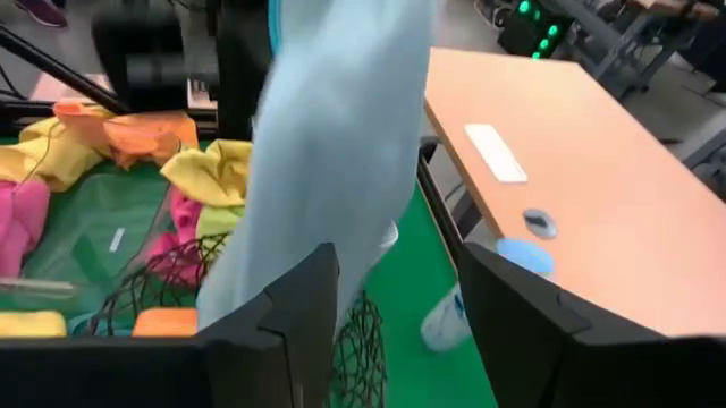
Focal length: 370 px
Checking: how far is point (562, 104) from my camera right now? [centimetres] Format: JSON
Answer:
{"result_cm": 112.1}
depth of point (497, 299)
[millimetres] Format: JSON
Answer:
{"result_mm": 82}
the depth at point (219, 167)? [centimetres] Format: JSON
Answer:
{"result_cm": 57.0}
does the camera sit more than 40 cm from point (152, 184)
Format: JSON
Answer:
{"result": true}
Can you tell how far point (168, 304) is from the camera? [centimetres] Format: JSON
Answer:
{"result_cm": 47.4}
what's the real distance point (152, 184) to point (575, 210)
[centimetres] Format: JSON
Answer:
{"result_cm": 84.1}
